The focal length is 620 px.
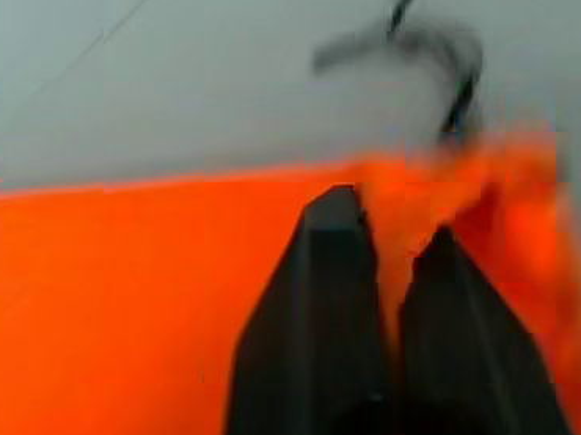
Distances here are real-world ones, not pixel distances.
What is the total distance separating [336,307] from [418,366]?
0.034 ft

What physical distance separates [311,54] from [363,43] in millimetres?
14

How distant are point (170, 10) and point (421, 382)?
0.527ft

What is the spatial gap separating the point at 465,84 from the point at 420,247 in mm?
76

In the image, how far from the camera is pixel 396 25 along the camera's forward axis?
152 mm

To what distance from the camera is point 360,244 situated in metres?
0.07

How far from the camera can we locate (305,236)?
0.232ft

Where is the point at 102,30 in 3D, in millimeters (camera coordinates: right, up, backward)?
(-62, 62, -202)

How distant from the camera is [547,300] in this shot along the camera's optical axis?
8.9 cm

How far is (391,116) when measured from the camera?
0.14 meters

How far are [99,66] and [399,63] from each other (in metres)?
0.10

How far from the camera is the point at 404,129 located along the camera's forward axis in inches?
5.49

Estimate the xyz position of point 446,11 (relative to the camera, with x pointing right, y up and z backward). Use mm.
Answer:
(38, 50, -147)

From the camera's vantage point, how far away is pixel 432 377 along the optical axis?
2.48 inches

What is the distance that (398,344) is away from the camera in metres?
0.07

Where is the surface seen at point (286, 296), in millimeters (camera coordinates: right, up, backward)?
(0, -8, -66)

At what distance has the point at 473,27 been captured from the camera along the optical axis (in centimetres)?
14.2

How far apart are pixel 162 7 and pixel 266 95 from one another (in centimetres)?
5.9
